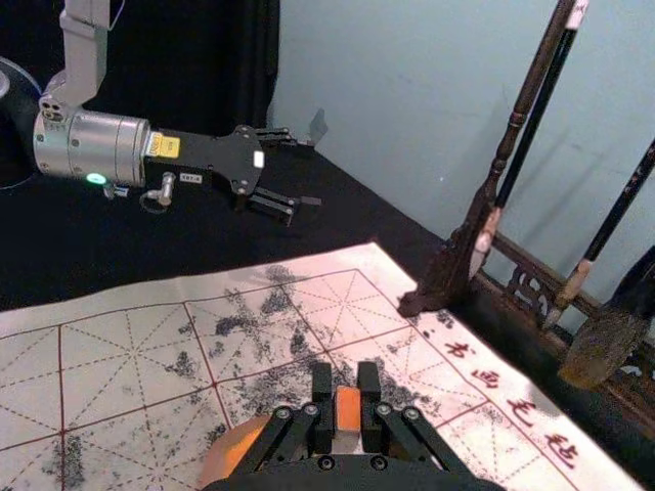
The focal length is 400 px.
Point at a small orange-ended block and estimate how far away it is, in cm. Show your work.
Position in the image: (349, 398)
Endpoints: (348, 387), (348, 432)
Size in the image = 432 - 387 = 45 px
Actual size: about 1.5 cm
Distance from the camera = focal length * actual size / size in the image = 400 * 1.5 / 45 = 13.3 cm
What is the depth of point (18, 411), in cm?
26.3
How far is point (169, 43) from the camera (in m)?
0.82
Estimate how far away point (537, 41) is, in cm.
41.5
